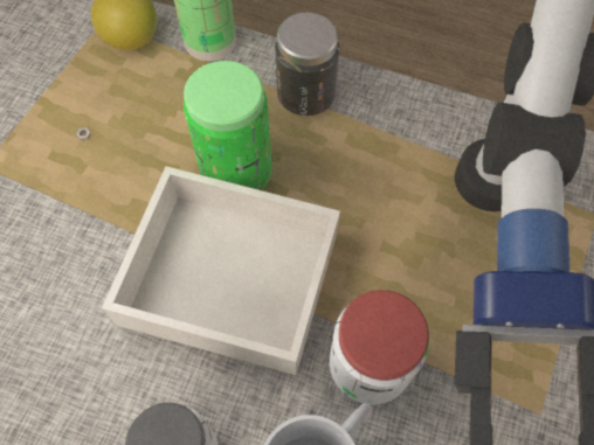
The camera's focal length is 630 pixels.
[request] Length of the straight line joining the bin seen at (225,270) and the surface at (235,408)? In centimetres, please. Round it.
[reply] Best guess: 14 centimetres.
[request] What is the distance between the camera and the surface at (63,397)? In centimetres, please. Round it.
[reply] The camera is 60 centimetres from the surface at (63,397).
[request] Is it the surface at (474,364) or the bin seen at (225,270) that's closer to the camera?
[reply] Looks like the surface at (474,364).
